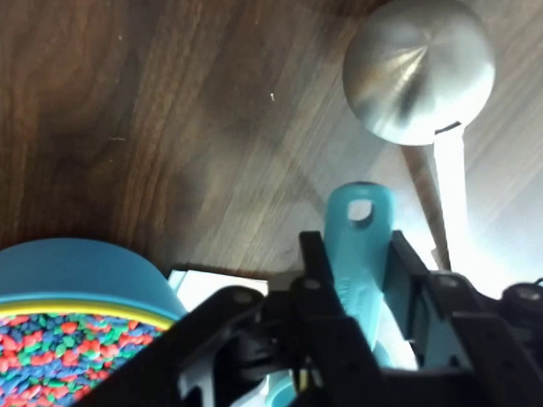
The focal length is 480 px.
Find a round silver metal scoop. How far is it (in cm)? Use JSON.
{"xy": [420, 56], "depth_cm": 19.5}
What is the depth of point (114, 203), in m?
0.27
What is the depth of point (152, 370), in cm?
9.4
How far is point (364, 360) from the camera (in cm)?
9.1
